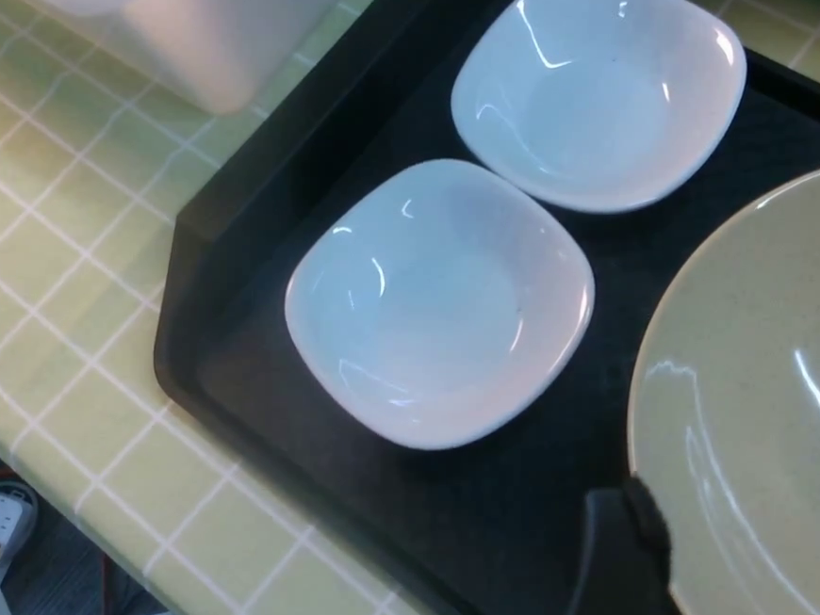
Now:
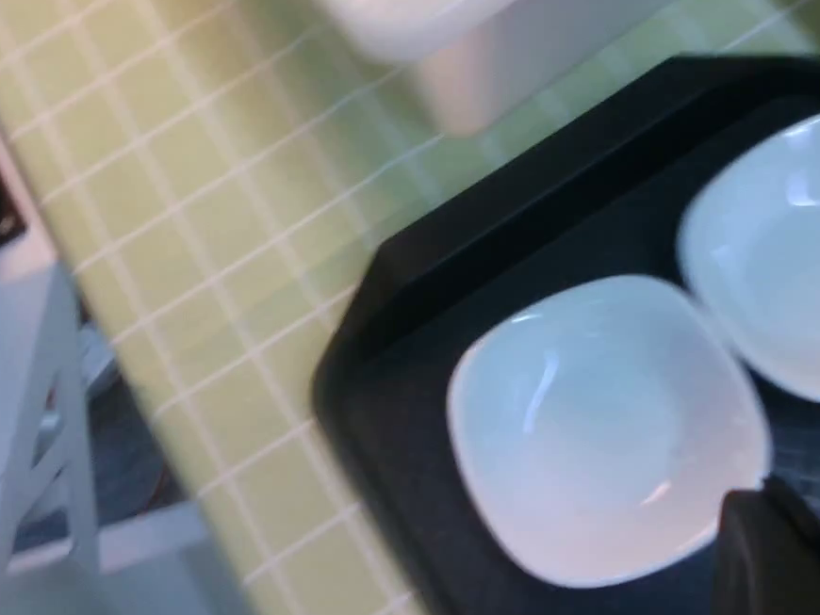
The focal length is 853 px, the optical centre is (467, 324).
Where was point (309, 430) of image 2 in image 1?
[169, 413]
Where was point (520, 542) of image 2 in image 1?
[399, 428]
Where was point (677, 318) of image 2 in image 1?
[477, 185]
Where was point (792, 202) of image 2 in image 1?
[544, 65]
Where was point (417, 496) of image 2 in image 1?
[292, 433]
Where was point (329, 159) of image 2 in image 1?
[118, 168]
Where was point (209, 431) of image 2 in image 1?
[70, 450]
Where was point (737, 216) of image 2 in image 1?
[497, 87]
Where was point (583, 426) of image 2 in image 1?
[424, 310]
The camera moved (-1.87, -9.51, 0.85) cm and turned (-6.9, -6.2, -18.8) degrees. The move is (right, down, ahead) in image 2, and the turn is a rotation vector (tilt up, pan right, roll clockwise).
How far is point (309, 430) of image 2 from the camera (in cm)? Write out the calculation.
Same point in image 1: (169, 413)
Lens distortion: small
With the camera's turn undone = (169, 413) rotated by (6.9, 6.2, 18.8) degrees = (272, 228)
Parallax in y = 228 - 430 = -202 px
Pixels from centre = 228 - 324 = -96 px
Depth = (focal length × move down - pixels from centre × move ahead) / parallax = (853 × (-9.51) - (-96) × 0.85) / (-202) = (-8112.03 - (-81.6)) / (-202) = -8030.43 / (-202) = 39.8 cm
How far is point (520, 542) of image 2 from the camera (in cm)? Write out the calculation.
Same point in image 1: (399, 428)
Lens distortion: small
With the camera's turn undone = (399, 428) rotated by (6.9, 6.2, 18.8) degrees = (477, 314)
Parallax in y = 314 - 542 = -228 px
Pixels from centre = 314 - 324 = -10 px
Depth = (focal length × move down - pixels from centre × move ahead) / parallax = (853 × (-9.51) - (-10) × 0.85) / (-228) = (-8112.03 - (-8.5)) / (-228) = -8103.53 / (-228) = 35.5 cm
